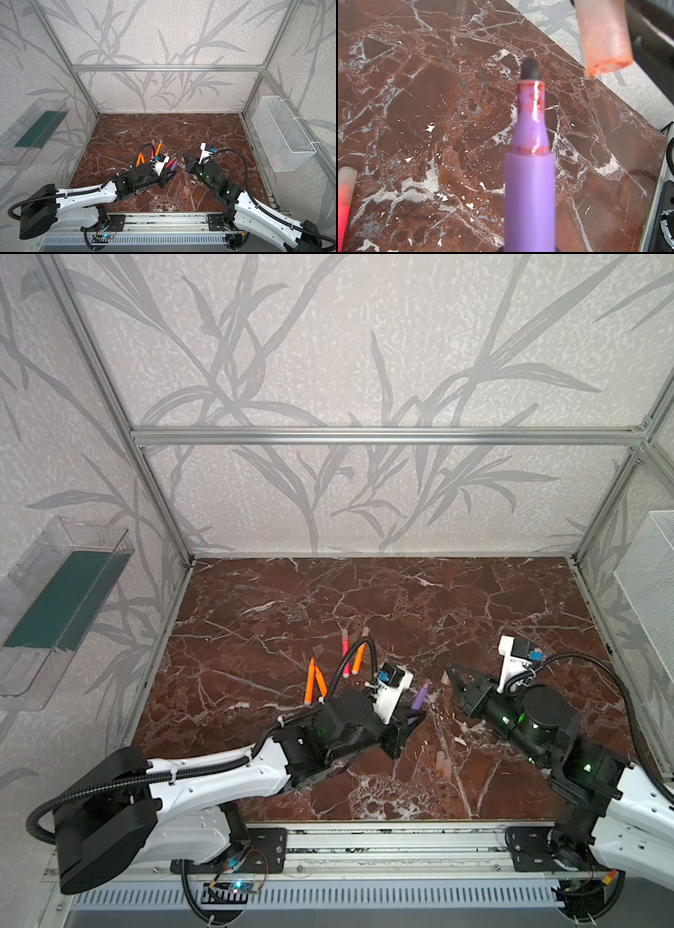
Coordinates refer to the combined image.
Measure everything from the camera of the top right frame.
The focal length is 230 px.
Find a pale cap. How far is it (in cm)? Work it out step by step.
Pixel: (600, 21)
Edge pixels: (576, 15), (624, 4)
Apparent span = √((624 − 576)² + (15 − 4)²) = 49 px
Physical span ≈ 1.5 cm
Depth = focal length × physical span ÷ apparent span = 230 × 1.5 ÷ 49 = 7.0 cm
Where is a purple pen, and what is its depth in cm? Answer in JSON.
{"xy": [529, 202], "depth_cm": 6.0}
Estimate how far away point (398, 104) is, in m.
0.303
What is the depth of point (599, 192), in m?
0.354
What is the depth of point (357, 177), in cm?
23.5
